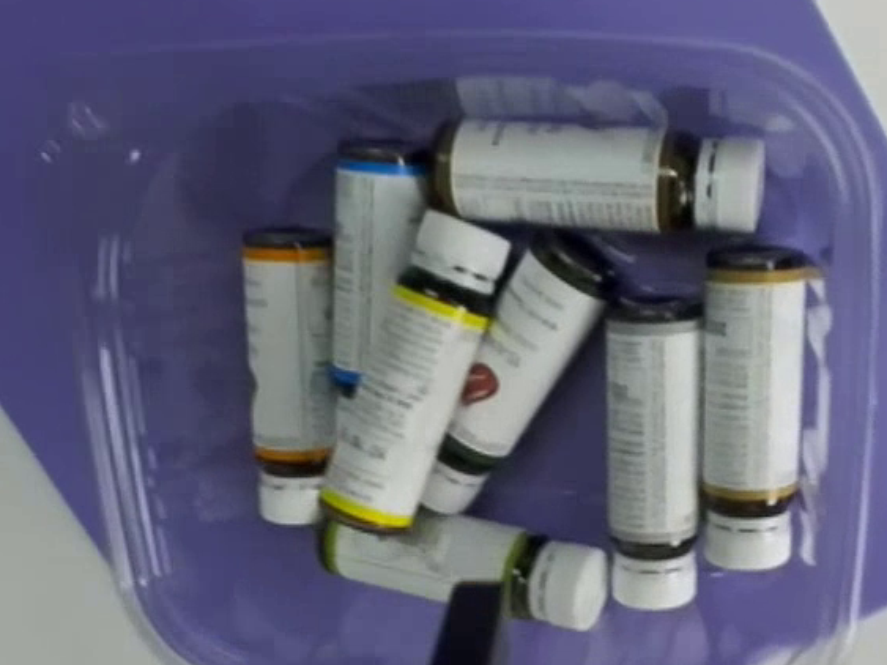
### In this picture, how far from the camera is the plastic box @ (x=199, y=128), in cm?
About 31.6cm.

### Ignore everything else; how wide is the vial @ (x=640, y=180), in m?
About 0.023m across.

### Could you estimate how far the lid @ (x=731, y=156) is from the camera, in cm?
Its depth is about 26.9cm.

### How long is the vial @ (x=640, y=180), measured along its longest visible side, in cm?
Somewhere around 7.9cm.

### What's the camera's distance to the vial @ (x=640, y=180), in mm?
Estimated at 270mm.

